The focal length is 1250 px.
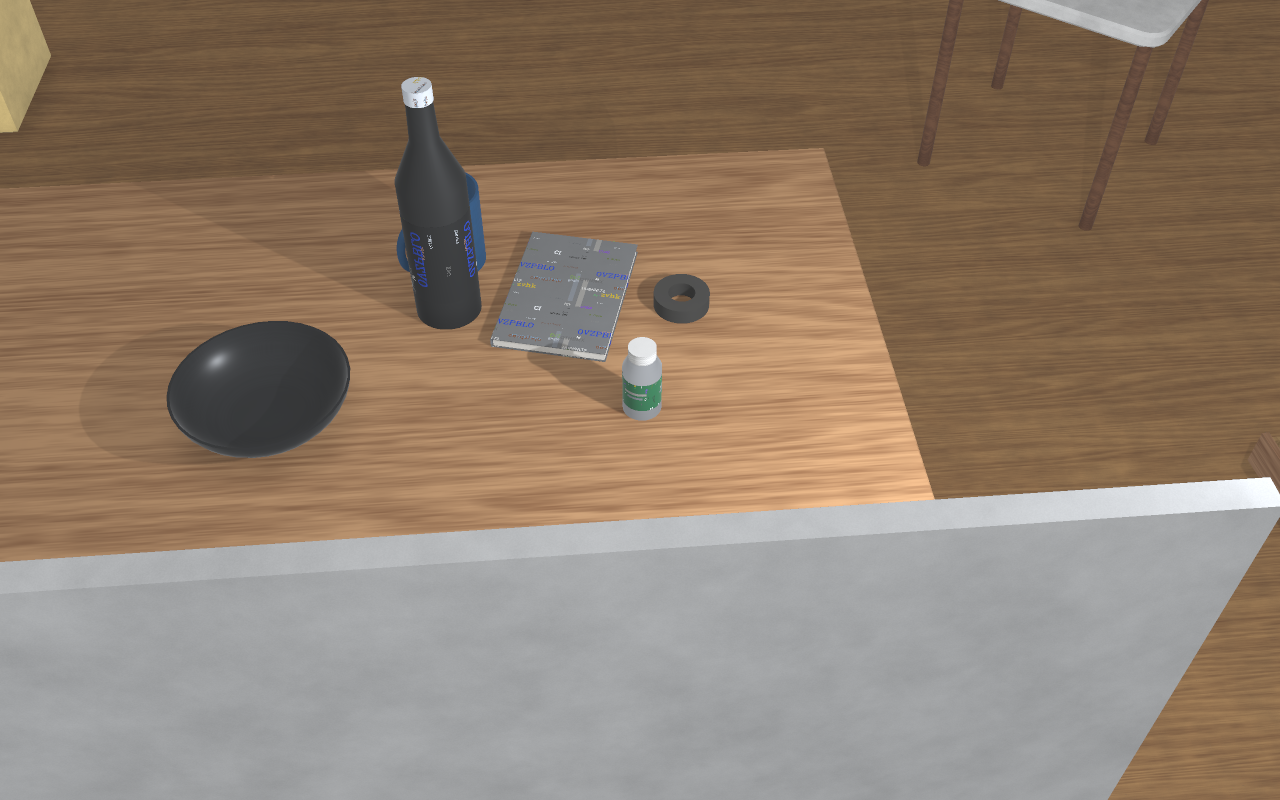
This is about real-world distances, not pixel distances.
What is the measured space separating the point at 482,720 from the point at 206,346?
0.746 m

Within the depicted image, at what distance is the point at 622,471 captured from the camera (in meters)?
1.296

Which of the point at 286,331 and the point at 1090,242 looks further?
the point at 1090,242

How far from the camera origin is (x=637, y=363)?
4.235 feet

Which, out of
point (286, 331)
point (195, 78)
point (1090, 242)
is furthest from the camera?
point (195, 78)

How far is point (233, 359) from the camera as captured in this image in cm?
137.2

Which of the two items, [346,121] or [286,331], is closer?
[286,331]

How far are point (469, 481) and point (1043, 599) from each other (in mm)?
704

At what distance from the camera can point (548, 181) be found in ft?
5.362

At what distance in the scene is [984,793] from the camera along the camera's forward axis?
89.2 cm

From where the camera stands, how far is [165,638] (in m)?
0.666

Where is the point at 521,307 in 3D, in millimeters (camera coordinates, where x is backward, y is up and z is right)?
(-1449, 107, -138)

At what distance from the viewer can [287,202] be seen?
5.259ft

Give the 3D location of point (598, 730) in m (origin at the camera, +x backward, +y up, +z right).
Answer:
(-0.778, -0.206, -0.026)

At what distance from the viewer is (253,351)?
1379 mm

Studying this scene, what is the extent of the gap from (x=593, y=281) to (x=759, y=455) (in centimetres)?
31.8

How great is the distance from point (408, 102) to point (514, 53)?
75.94 inches
